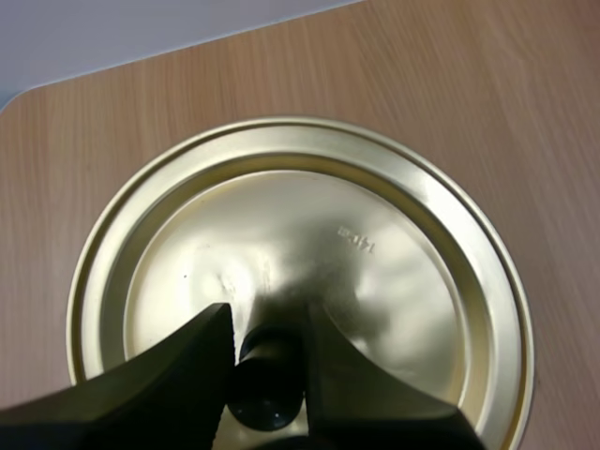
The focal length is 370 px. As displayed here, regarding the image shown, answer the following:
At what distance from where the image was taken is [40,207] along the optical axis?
296 millimetres

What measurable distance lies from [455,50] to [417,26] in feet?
0.112

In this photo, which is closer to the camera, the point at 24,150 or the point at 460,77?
the point at 460,77

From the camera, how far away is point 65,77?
31.1cm

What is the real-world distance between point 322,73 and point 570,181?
0.626ft

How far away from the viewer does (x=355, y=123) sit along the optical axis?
270 mm

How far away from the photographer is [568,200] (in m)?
0.240

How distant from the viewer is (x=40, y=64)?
0.953 ft

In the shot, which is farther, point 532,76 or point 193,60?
point 193,60

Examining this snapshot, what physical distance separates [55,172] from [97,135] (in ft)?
0.154

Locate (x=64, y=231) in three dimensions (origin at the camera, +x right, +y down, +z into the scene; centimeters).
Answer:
(-19.4, 0.6, 28.9)

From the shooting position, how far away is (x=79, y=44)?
27.8 cm

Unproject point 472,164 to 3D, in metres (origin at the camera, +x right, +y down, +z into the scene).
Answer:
(0.115, -0.042, 0.253)

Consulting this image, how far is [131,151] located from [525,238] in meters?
0.299

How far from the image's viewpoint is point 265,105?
0.283m

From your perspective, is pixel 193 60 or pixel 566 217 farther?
pixel 193 60

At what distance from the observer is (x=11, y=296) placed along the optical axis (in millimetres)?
285

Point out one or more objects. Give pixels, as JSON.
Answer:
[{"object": "black knob", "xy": [268, 389]}, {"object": "gold lid", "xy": [376, 281]}]
